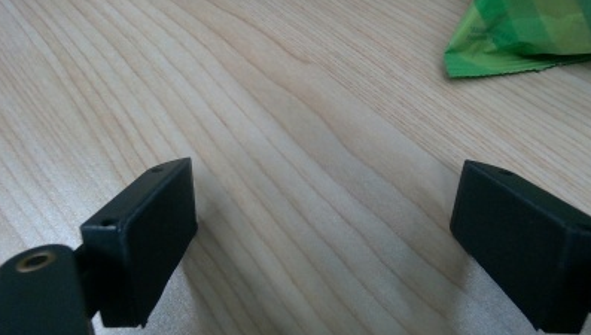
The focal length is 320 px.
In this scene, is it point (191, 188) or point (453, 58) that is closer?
point (191, 188)

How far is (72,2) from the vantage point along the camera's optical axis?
15.0cm

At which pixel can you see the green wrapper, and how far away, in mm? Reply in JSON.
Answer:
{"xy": [535, 30], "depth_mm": 118}

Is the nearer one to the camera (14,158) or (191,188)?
(191,188)

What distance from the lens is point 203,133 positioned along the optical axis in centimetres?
11.8

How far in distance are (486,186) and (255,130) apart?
75 millimetres

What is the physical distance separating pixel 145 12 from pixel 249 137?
0.09 metres

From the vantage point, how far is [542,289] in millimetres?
63

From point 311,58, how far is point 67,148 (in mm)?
99

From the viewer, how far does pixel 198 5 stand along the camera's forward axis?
150 millimetres

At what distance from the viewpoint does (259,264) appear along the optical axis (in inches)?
3.84

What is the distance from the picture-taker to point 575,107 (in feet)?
0.41

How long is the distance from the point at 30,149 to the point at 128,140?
0.115 feet

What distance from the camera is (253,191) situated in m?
0.11

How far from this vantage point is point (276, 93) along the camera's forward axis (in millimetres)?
127

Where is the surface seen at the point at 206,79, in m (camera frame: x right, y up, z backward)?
(-0.036, 0.035, -0.129)

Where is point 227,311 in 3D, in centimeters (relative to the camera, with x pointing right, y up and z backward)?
(-1.9, -4.1, -9.2)

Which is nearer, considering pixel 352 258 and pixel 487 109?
pixel 352 258
